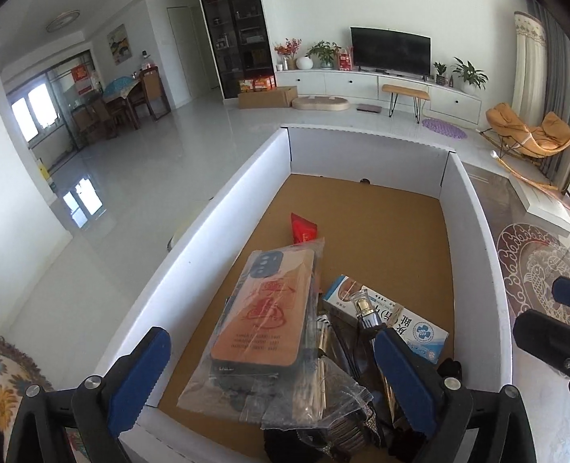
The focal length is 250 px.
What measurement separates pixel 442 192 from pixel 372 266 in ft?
0.679

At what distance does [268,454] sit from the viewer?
0.154 metres

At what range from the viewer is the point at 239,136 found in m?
2.177

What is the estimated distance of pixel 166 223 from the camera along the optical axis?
144.0 cm

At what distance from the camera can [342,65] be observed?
7.613 ft

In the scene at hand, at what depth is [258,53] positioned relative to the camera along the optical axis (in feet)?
8.385

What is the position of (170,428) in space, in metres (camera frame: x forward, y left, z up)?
(0.158, 0.105, -0.180)

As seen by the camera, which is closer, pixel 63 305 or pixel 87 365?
pixel 87 365

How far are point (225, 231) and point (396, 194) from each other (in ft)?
0.967

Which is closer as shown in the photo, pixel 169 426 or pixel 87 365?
pixel 169 426

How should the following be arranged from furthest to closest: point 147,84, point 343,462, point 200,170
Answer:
point 147,84 > point 200,170 > point 343,462

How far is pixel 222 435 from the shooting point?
0.172 metres

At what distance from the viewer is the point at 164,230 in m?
1.397

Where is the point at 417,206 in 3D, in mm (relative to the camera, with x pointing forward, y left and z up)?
(375, -222, 47)

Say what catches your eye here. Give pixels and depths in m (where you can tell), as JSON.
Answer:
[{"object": "red sachet", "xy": [304, 228], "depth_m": 0.318}, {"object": "blue-white carton", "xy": [417, 326], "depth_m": 0.214}, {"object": "white cardboard box", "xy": [195, 237], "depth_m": 0.236}, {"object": "bagged phone case", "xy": [264, 314]}]

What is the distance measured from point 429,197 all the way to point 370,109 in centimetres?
242.2

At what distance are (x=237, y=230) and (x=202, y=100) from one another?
4289mm

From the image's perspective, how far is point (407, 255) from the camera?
0.306 meters
